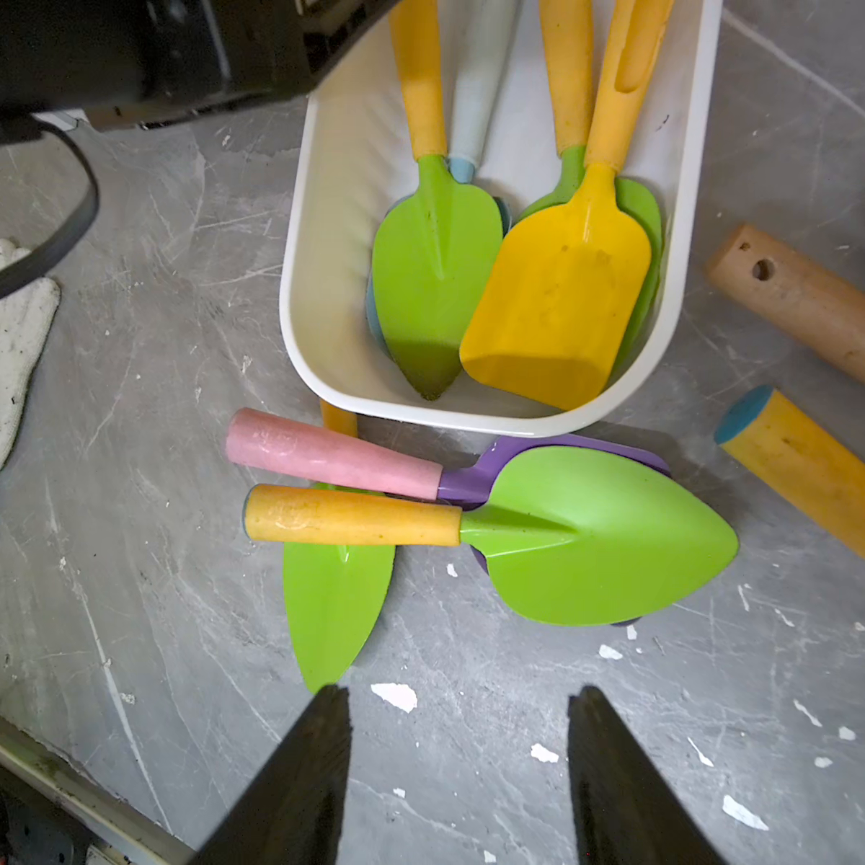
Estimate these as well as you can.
### In a horizontally flipped copy of this image, which side of the yellow shovel handle at (610,139) would the pink shovel handle at (269,442) be on, left or right?
right

### Would an arrow drawn from the gripper pointing toward the pink shovel handle at (269,442) aim to the left or right?
left

### To slide the green blade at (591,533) away from the centre of the photo, which side of it should I push, left or right?
left

